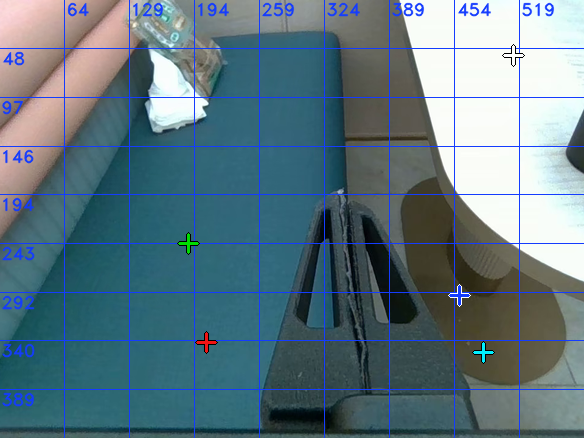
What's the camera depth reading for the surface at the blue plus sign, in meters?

1.150 m

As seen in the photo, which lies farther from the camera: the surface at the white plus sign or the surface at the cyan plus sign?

the surface at the cyan plus sign

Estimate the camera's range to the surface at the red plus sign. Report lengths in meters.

0.602 m

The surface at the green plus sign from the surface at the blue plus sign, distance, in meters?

0.817 m

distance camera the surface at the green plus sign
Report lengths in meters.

0.742 m

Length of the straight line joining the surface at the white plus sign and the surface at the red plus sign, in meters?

0.585 m

